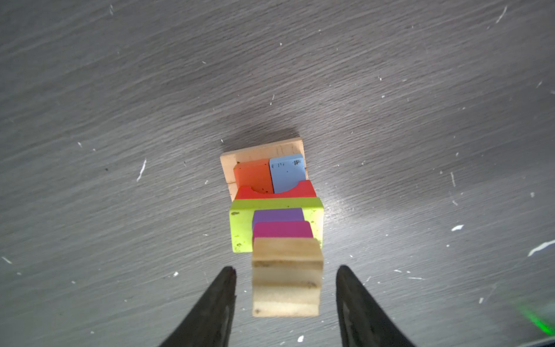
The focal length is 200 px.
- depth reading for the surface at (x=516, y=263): 9 in.
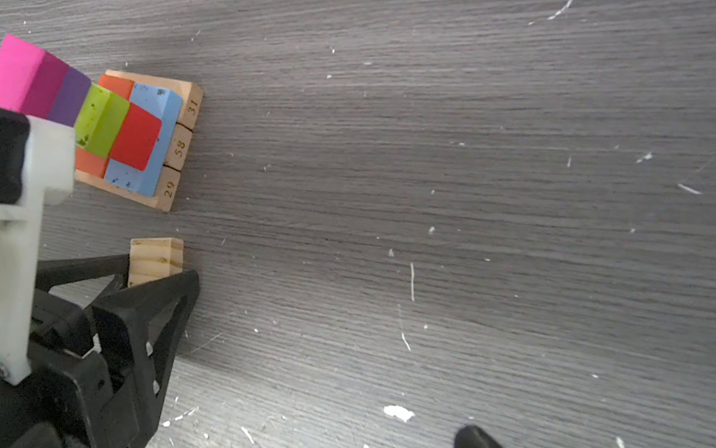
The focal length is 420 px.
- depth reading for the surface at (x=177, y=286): 8 in.
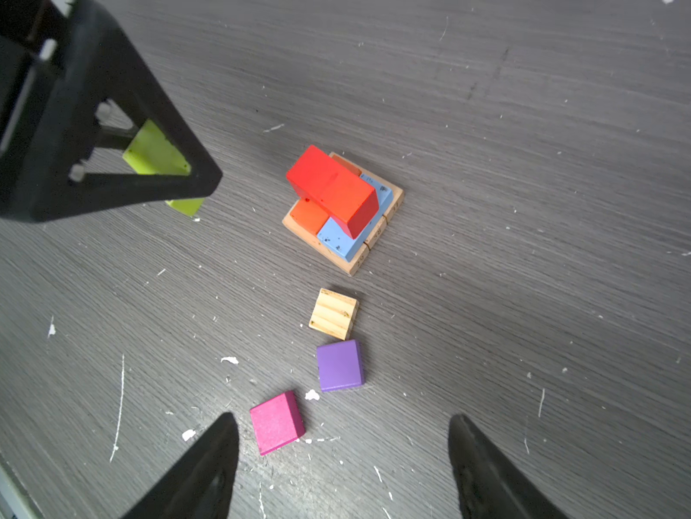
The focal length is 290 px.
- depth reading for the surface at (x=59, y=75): 3 in.
